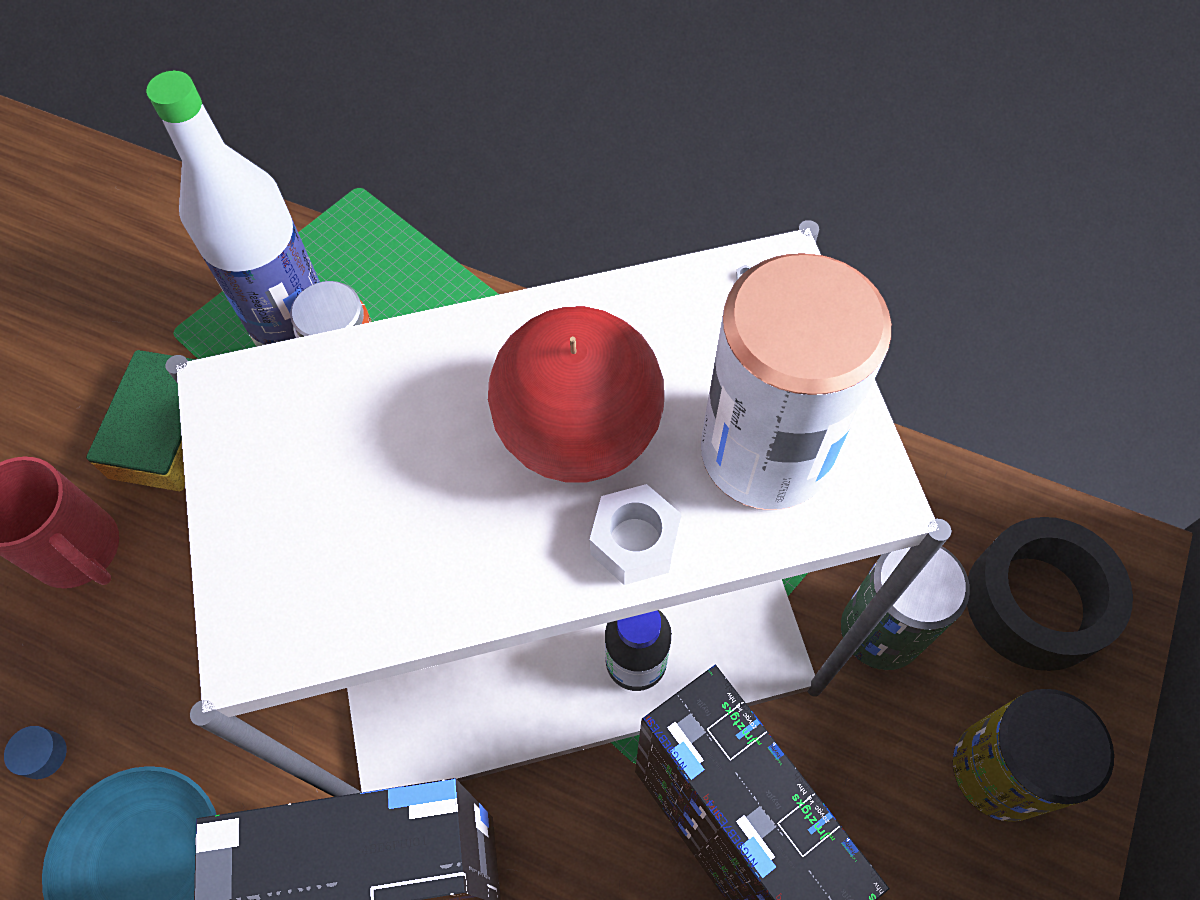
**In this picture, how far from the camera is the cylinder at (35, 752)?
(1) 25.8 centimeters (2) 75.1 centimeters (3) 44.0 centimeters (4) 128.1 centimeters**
(2) 75.1 centimeters

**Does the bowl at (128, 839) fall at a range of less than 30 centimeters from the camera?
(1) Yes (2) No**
(2) No

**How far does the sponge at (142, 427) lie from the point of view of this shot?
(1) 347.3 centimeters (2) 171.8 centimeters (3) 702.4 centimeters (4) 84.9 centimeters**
(4) 84.9 centimeters

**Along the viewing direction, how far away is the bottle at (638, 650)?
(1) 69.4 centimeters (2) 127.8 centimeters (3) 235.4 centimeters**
(1) 69.4 centimeters

